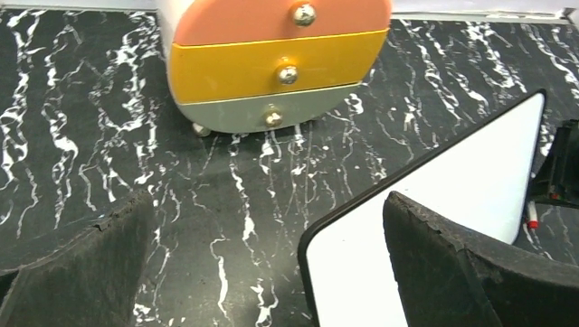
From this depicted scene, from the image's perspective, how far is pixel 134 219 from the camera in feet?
0.411

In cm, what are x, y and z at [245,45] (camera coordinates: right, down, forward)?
(-4.0, -10.8, 35.3)

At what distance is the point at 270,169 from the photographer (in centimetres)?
49.5

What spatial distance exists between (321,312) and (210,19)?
0.821ft

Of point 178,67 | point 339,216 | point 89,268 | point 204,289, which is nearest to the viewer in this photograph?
point 89,268

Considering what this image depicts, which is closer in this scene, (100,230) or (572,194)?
(100,230)

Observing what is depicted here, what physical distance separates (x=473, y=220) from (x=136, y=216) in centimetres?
35.1

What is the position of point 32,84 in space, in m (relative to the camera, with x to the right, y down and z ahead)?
(-0.329, -0.101, 0.479)

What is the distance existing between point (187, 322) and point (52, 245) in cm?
34.0

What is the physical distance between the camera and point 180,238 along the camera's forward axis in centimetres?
43.0

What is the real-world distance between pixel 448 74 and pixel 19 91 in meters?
0.630

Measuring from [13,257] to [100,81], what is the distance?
482mm

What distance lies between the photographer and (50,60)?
1.646 feet

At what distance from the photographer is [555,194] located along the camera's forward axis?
1.538ft

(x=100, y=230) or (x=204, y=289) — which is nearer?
(x=100, y=230)

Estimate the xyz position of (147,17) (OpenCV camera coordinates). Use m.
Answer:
(-0.215, -0.221, 0.574)

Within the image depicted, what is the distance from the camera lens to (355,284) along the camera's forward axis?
308 mm

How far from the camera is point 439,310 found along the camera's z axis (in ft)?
0.331

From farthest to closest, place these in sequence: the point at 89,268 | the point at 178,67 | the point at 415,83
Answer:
the point at 415,83, the point at 178,67, the point at 89,268

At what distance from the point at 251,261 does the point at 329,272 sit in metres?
0.168

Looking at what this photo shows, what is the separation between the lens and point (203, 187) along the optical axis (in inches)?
18.26

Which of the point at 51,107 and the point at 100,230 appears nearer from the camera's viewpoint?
the point at 100,230

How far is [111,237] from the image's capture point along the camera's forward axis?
4.24 inches
